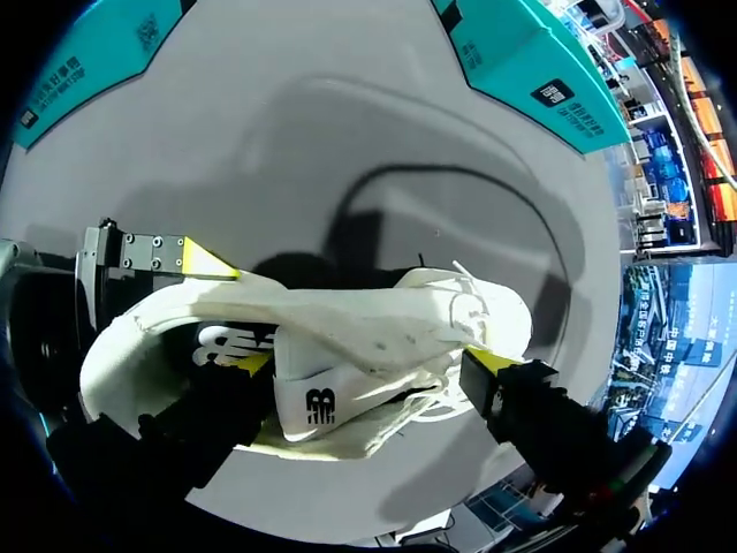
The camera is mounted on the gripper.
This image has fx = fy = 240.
The camera depth at the point at [243, 175] is 16 centimeters.
The camera depth at the point at [271, 230] is 16 centimeters.
The camera depth at the point at [469, 92] is 23 centimeters.
The camera depth at the point at [298, 106] is 17 centimeters.
The camera depth at the point at [531, 127] is 27 centimeters.
The camera depth at the point at [359, 275] is 19 centimeters.
Measured point to point, the point at [469, 92] and the point at [359, 275] are 26 centimeters apart.
